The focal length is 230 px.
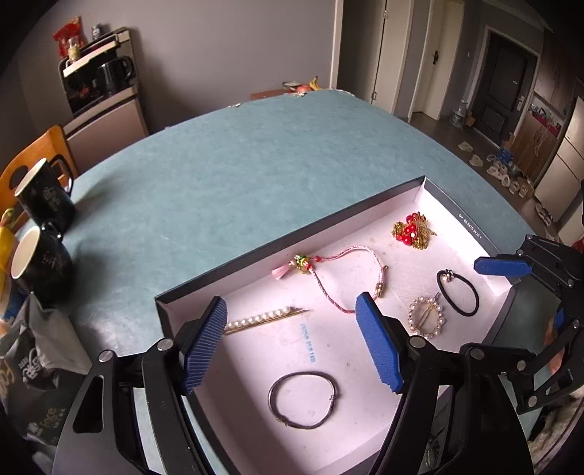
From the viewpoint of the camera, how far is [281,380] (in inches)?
5.51

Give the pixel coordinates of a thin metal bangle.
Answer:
(303, 400)

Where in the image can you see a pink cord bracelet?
(343, 277)

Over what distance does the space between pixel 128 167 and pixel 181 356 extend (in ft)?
1.261

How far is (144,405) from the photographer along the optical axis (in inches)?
4.64

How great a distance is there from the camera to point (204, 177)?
0.904ft

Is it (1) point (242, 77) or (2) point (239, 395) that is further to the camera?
(1) point (242, 77)

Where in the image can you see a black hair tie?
(458, 292)

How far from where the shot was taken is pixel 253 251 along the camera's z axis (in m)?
0.159

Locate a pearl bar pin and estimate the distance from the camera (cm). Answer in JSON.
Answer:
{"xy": [262, 319], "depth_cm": 16.6}

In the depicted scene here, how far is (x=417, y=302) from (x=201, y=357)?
0.173 meters

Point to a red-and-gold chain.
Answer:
(412, 230)

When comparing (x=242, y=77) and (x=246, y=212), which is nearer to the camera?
(x=246, y=212)

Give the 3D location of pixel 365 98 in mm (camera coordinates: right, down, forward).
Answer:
(812, -1578, 2027)

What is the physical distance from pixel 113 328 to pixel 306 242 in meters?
0.204

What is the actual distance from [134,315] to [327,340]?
17.4cm

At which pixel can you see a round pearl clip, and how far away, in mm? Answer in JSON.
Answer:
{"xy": [426, 320], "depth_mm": 162}

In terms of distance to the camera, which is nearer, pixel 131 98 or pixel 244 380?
pixel 244 380

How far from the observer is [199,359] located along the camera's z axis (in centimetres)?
7.5

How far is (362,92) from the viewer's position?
6.480ft

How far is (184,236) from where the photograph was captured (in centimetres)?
21.8

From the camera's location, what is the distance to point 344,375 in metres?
0.142

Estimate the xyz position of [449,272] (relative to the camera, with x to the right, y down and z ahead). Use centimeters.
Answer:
(15.8, 3.1, 18.4)
